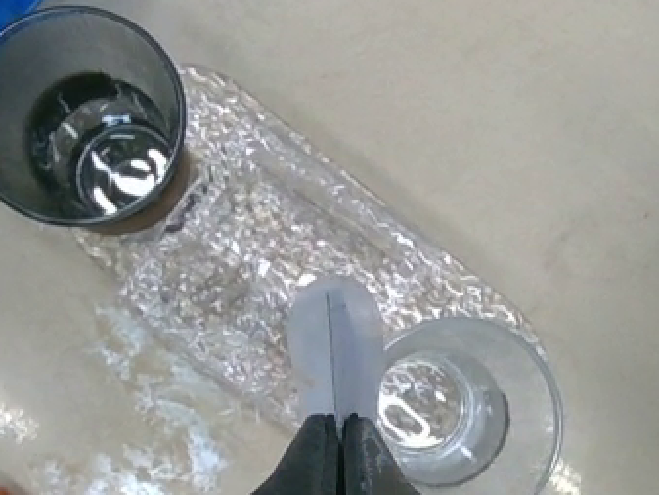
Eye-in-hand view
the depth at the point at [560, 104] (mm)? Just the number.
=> 421
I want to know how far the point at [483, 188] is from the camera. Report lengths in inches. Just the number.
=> 16.3
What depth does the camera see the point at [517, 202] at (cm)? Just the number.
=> 41.3
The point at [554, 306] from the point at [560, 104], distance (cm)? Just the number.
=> 10.9
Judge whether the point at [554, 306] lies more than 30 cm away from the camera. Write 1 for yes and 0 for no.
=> 1
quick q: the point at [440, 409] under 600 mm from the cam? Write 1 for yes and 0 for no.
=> 1
